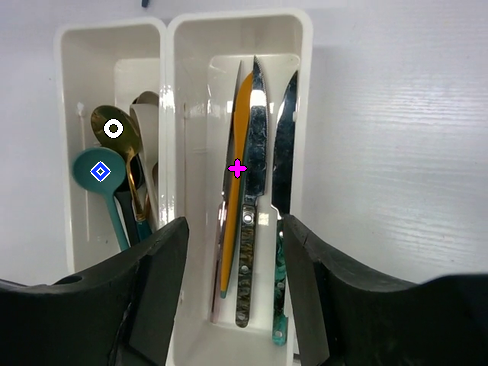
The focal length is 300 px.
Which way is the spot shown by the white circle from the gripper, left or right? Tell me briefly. Left.
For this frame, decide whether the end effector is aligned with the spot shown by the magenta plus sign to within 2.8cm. no
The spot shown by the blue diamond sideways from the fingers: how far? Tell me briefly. 11.7cm to the left, roughly.
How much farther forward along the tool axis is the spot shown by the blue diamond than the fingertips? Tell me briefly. 9.1cm more.
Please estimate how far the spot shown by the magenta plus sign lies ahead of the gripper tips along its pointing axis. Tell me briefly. Looks like 9.0cm.
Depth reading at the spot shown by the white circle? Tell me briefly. 24.2cm.
